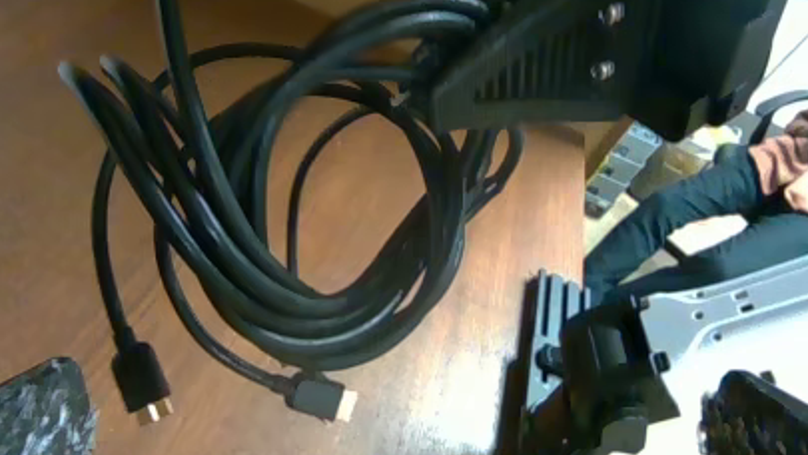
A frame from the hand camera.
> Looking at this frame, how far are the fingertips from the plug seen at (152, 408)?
Around 168 mm
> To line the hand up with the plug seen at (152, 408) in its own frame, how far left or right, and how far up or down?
Left by 91 mm; down by 103 mm
